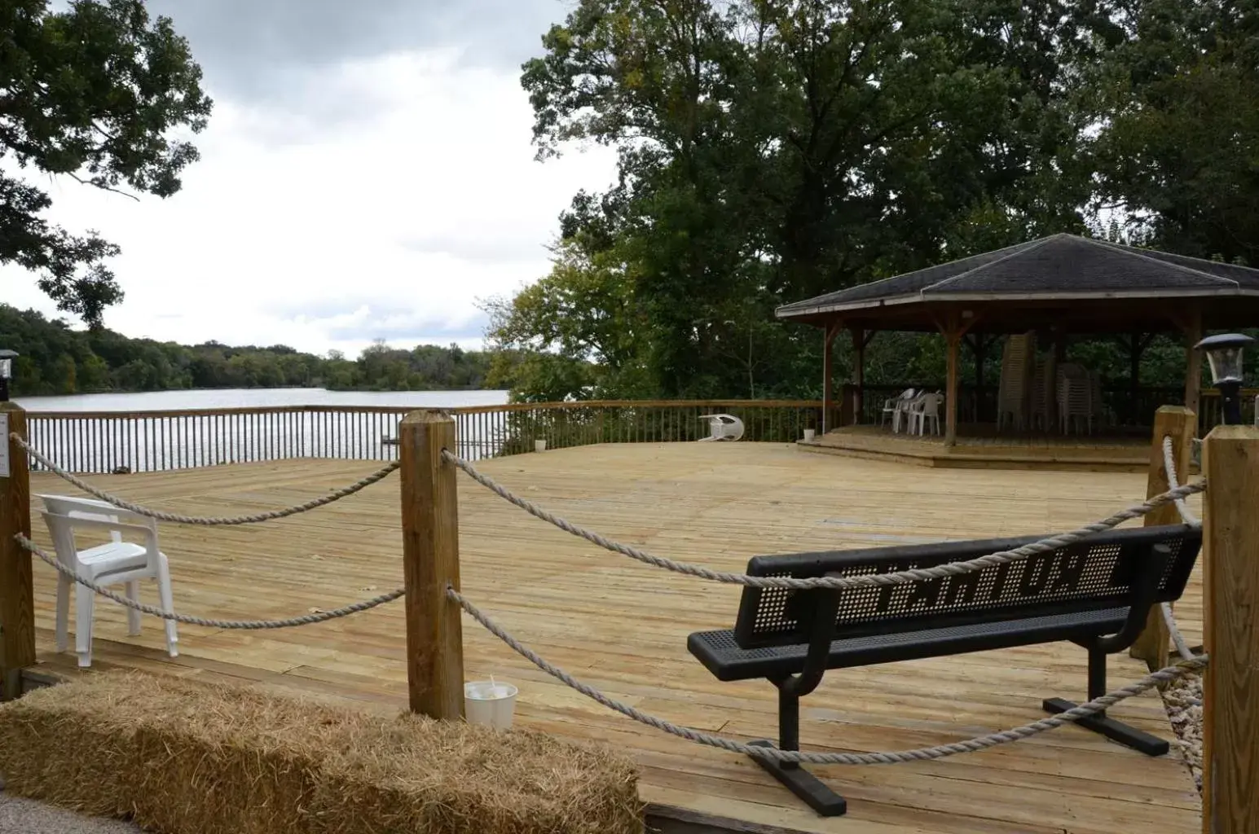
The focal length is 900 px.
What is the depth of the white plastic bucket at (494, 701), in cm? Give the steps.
Opposite edges: (464, 702), (516, 702)
Physical span: about 16.5 cm
Span in the image = 516 - 464 = 52 px
Distance from the camera = focal length * physical span / span in the image = 900 * 16.5 / 52 = 285.6 cm
